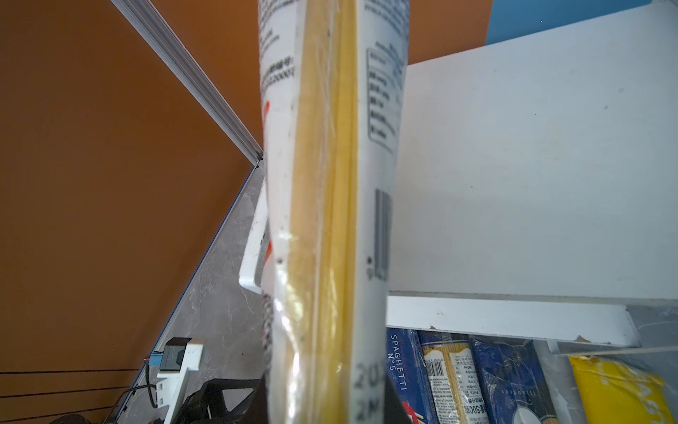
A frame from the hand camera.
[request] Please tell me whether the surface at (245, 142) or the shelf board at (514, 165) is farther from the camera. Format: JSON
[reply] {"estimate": "surface at (245, 142)"}
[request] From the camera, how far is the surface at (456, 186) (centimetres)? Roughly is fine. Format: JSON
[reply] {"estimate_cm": 15}
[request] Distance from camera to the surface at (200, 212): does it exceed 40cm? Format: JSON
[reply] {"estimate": true}
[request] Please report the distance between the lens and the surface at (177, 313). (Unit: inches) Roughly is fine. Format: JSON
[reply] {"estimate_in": 23}
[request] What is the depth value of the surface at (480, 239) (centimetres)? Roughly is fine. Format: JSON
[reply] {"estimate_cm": 13}
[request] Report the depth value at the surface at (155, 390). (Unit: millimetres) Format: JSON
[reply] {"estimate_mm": 324}
